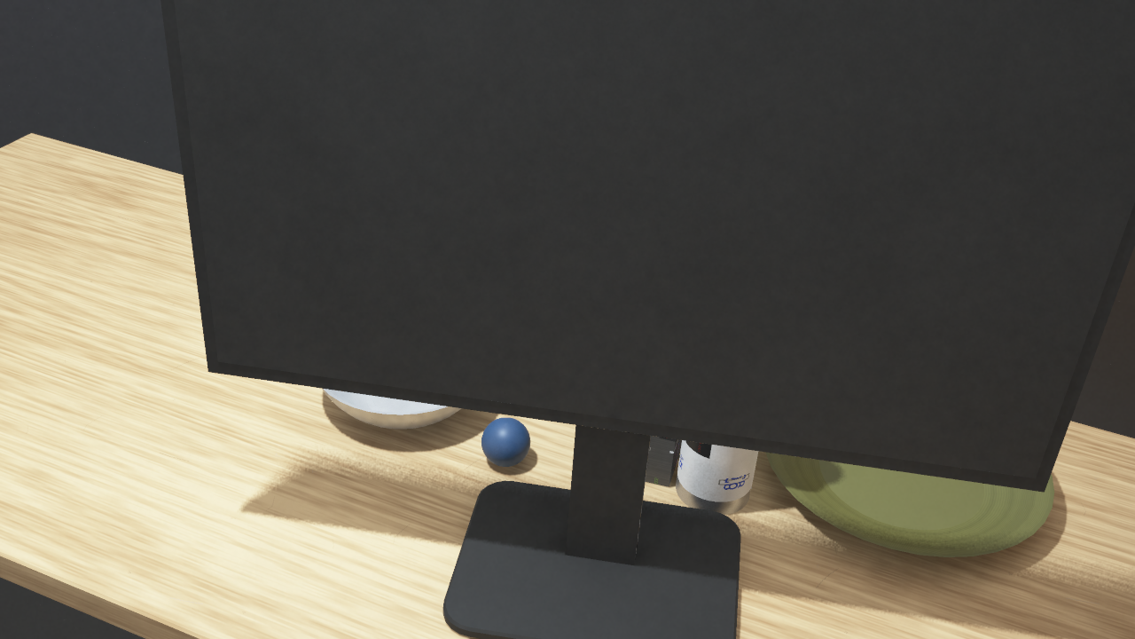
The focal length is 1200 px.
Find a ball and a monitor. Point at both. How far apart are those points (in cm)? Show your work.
Ball: at (505, 442), depth ~ 102.4 cm
Monitor: at (664, 248), depth ~ 77.8 cm
Gap in the image plane ~ 19.0 cm
Depth gap = 102.4 - 77.8 = 24.6 cm
Total distance = sqrt(gap in the image plane**2 + depth gap**2) = sqrt(19.0**2 + 24.6**2) = 31.1 cm
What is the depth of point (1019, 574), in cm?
97.8
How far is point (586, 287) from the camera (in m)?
0.80
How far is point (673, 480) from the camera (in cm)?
104.9
